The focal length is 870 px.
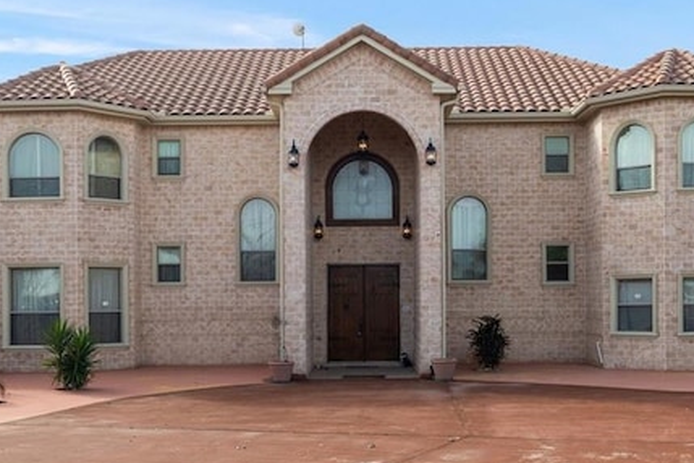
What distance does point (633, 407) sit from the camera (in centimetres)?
1442

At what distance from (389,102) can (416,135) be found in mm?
946

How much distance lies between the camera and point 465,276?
21744 millimetres

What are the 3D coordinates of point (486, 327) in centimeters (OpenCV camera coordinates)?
(319, 221, 1994)

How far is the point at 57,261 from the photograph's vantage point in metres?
20.1

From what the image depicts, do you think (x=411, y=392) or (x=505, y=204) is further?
(x=505, y=204)

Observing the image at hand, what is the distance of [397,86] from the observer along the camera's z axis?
1906 cm

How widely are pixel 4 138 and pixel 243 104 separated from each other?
18.7 ft

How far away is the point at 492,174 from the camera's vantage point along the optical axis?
21676 millimetres

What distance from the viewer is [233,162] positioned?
21757 millimetres

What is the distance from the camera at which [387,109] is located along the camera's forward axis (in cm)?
1906

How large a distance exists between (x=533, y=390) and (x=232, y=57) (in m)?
14.4

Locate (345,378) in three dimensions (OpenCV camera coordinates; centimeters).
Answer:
(-3, 324, 1930)

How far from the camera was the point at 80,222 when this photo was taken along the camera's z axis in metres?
20.2

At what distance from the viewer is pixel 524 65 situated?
24.9 meters

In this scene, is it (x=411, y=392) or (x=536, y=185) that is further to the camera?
(x=536, y=185)

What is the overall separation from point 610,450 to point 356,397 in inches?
244

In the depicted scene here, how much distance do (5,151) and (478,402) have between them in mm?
12406

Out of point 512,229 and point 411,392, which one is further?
point 512,229

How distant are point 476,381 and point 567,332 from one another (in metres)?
4.35

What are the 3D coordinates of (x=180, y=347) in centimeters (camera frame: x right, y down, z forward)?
(-414, 287, 2171)
